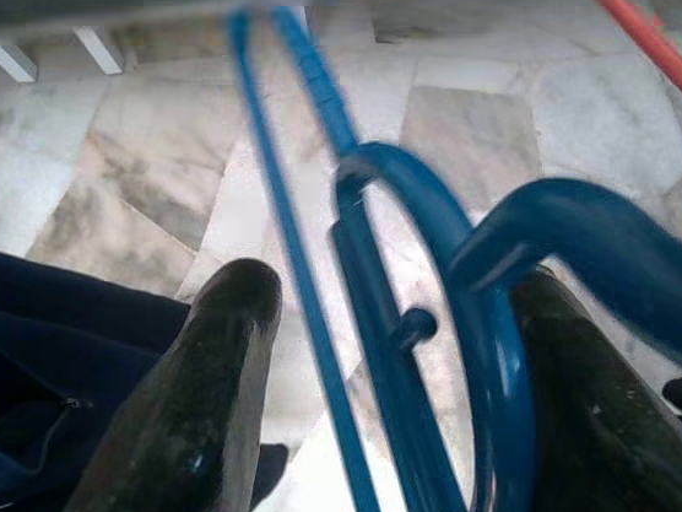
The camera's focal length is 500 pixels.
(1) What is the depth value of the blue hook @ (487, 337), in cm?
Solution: The depth is 6.2 cm.
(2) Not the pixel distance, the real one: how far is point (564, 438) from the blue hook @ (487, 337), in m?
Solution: About 0.016 m, straight-line.
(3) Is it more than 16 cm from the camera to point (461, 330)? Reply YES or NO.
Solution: NO
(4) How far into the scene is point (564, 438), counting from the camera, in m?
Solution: Approximately 0.062 m.
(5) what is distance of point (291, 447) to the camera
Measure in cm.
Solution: It's roughly 74.4 cm from the lens.
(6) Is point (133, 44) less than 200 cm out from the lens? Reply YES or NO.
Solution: YES
